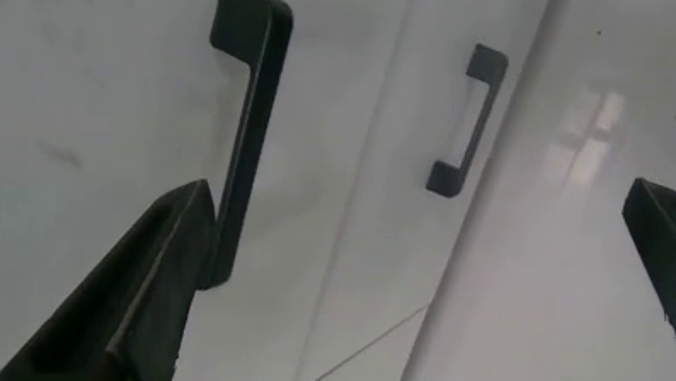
Could you estimate how far the drawer handles at 247,118 is from the camera in m? Leave out the unit.
0.208
If you measured straight from the surface at 394,196 to the drawer handles at 247,118 with a ruler, what would you get in m? Leave out the unit.
0.176
Checking: how far is the surface at 571,62 from my camera right now in m? Leave out the unit.
0.542
Does the surface at 355,75 lie beyond 0.16 meters of the camera? Yes or no?
Yes
